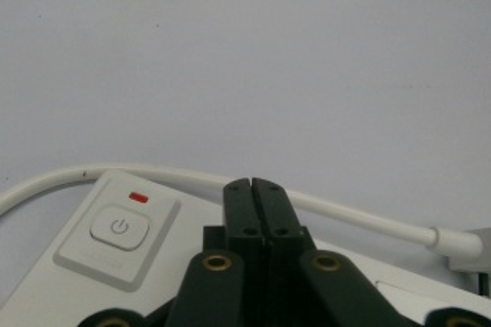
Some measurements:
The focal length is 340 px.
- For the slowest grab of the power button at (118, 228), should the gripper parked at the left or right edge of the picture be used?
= right
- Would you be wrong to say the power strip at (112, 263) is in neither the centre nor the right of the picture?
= no
